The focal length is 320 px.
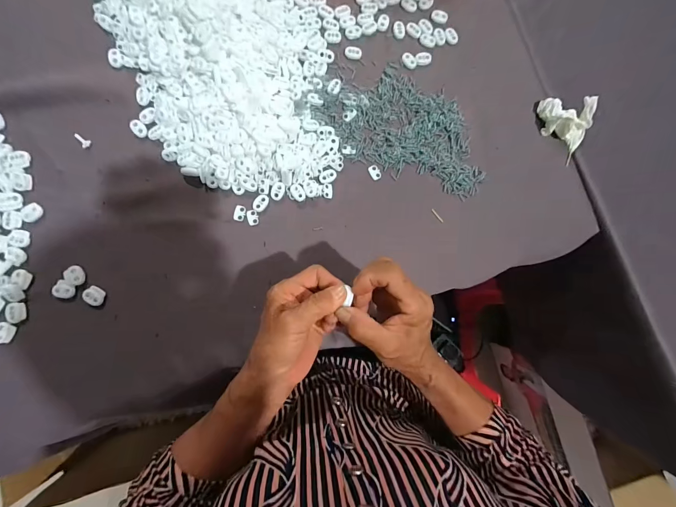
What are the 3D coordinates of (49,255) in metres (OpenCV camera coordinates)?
(-0.327, 0.002, 0.361)

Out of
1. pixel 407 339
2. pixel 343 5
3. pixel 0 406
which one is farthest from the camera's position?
pixel 343 5

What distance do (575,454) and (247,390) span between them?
78.9cm

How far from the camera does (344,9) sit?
0.419 metres

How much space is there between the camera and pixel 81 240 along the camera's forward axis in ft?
1.185

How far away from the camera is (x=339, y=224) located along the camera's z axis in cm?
40.7

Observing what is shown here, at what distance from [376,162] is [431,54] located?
170 millimetres

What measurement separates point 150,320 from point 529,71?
0.582 meters

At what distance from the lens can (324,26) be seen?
1.354ft

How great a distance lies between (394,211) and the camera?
1.377ft

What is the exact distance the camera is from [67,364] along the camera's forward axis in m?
0.351

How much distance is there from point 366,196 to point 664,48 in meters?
0.847

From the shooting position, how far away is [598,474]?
0.633m

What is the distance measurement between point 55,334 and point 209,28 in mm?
382

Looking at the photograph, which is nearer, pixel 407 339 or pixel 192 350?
pixel 407 339

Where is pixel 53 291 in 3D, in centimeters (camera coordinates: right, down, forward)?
(-31.7, 4.2, 35.5)

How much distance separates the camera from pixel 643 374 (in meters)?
0.477

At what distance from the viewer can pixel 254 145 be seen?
368 mm

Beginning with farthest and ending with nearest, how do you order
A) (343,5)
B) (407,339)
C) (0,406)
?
(343,5)
(0,406)
(407,339)

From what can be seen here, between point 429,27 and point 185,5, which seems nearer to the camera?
point 185,5

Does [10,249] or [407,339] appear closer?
[407,339]

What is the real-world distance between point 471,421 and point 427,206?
249 millimetres

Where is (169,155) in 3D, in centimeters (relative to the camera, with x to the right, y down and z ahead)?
(-19.9, -11.6, 37.7)
